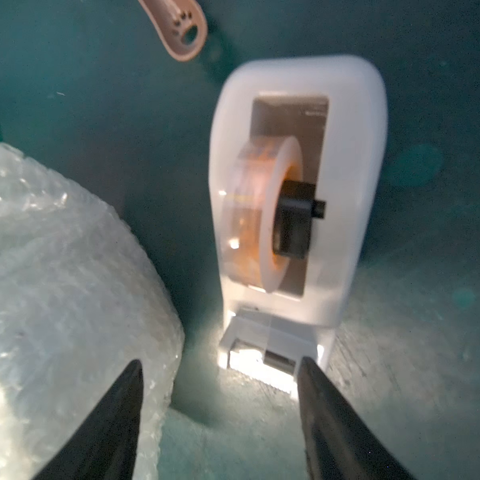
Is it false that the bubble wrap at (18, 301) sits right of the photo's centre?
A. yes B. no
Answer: A
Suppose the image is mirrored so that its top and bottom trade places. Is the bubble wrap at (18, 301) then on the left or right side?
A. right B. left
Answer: B
